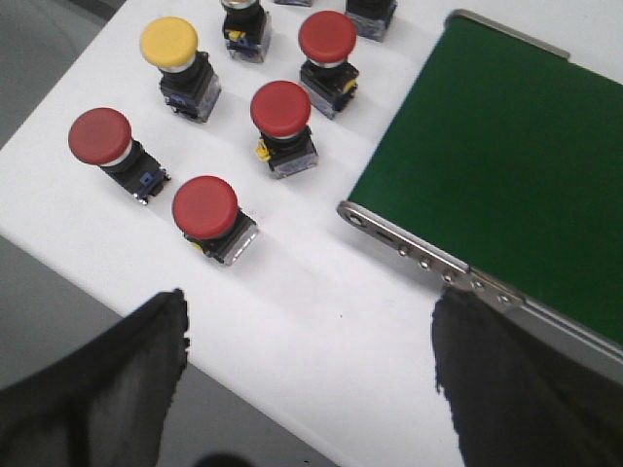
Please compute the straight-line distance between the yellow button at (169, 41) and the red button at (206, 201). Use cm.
11.5 centimeters
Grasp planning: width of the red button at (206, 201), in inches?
1.5 inches
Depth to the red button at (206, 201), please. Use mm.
279 millimeters
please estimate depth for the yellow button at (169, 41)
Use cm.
31.2 centimeters
